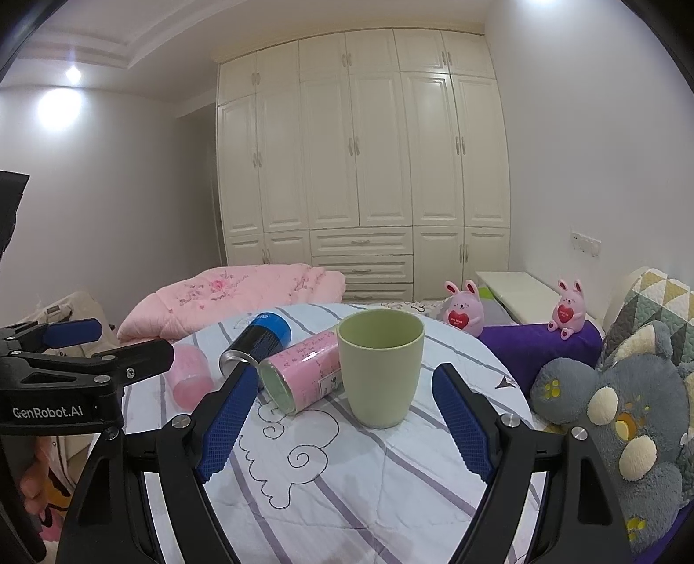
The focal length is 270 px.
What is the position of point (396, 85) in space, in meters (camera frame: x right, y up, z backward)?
(0.374, 1.487, -1.632)

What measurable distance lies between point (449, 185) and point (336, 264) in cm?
105.5

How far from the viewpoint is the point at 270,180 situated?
1.993m

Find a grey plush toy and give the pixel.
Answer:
(621, 417)

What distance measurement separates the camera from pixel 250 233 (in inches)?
84.52

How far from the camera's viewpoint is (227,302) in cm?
104.9

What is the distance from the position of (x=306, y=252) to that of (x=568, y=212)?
1.829 meters

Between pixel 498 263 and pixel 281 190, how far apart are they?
5.861 ft

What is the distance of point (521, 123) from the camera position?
51.39 inches

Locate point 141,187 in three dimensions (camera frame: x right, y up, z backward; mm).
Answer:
(-2121, 1025, -2094)

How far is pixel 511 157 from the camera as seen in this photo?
1.574 m

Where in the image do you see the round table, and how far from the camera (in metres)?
(371,474), 0.180 metres

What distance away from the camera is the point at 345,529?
130mm

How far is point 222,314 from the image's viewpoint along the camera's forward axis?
0.937 m

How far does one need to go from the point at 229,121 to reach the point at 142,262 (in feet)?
5.353

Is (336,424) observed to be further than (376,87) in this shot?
No

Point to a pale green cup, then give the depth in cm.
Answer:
(380, 366), 20.3 cm

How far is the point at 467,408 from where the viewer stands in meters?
0.074

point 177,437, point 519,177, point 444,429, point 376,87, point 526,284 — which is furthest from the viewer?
point 376,87

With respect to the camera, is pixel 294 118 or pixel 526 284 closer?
pixel 526 284
